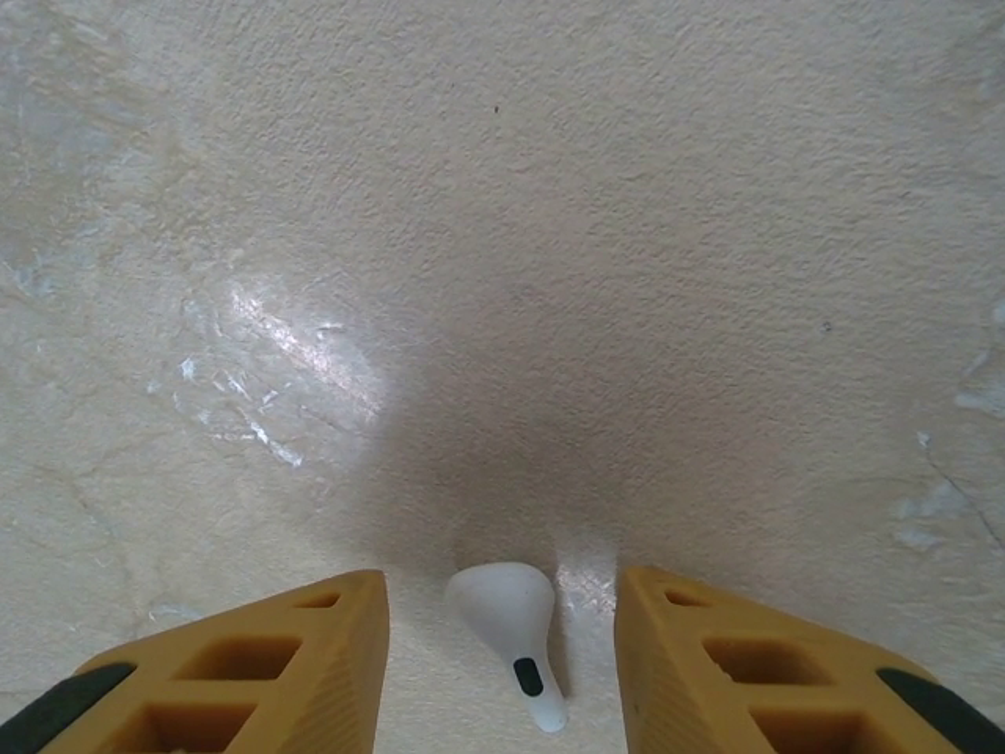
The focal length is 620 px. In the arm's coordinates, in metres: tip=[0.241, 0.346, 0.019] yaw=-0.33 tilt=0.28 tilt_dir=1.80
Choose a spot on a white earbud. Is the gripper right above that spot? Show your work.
White earbud: pixel (504, 613)
Spot straight below the gripper: (503, 596)
Gap right in the image ~ 0.000 m
Gap up in the image ~ -0.002 m
Image right, in the arm's axes = (cos(yaw), sin(yaw)) = (cos(-0.33), sin(-0.33)) = (0.946, -0.324)
Image up, in the arm's axes = (-sin(yaw), cos(yaw)) = (0.324, 0.946)
Move = gap right * image right + gap up * image up = 0.000 * (0.946, -0.324) + (-0.002) * (0.324, 0.946) = (-0.001, -0.002) m
Target = tip + move = (0.241, 0.346) + (-0.001, -0.002) = (0.240, 0.344) m
Distance to move = sqrt((-0.001)**2 + (-0.002)**2) = 0.002 m
Lined up (within 0.02 m)? 0.002 < 0.02, so yes
